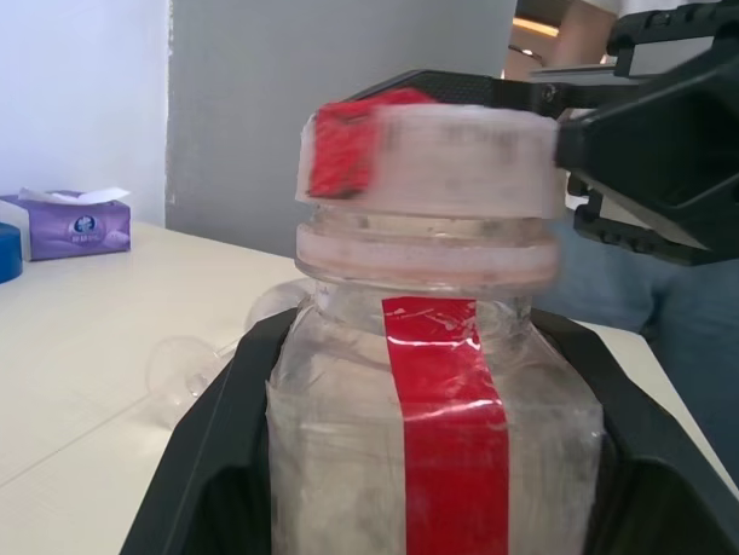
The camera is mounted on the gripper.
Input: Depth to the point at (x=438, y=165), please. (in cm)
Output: Somewhere near 6.3 cm.
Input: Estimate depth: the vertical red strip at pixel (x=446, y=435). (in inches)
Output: 2.2 in from the camera.
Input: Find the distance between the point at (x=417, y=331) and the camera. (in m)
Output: The point at (x=417, y=331) sits about 0.065 m away.
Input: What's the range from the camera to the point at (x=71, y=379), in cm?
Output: Looks like 35.5 cm.
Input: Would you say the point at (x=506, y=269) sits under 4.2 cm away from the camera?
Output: No
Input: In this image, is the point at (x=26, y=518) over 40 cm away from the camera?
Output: No
